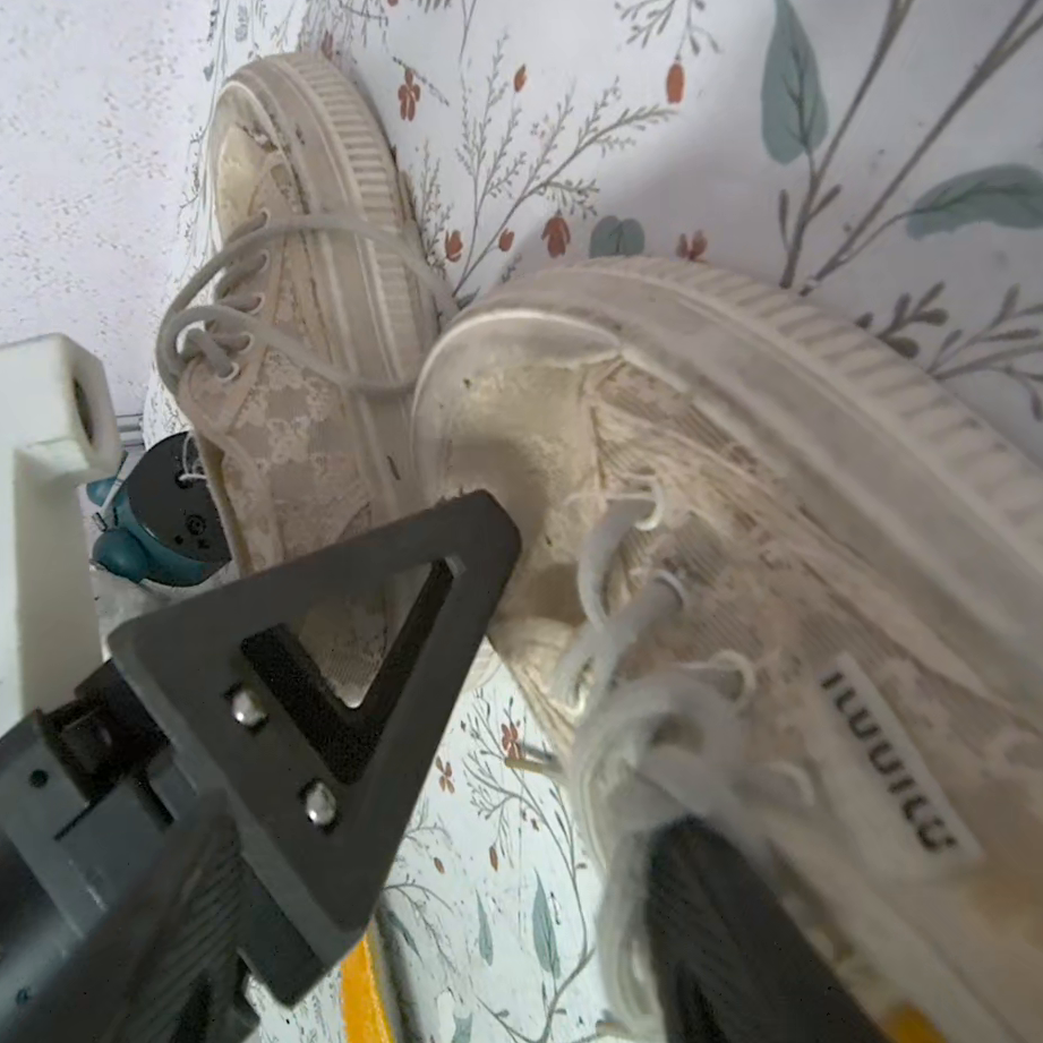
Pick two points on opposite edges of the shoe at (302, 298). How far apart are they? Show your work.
True span: about 9.9 cm
Opposite edges: (156, 356), (420, 253)
Span in pixels = sqrt((420 - 156)^2 + (356 - 253)^2) = 283 px
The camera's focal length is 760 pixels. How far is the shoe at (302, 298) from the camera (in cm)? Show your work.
Depth = focal length * true span / span in pixels = 760 * 9.9 / 283 = 26.6 cm
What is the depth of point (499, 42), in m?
0.235
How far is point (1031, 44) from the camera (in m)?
0.119
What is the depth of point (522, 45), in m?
0.226
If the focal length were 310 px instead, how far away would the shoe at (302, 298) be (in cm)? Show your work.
Depth = focal length * true span / span in pixels = 310 * 9.9 / 283 = 10.8 cm
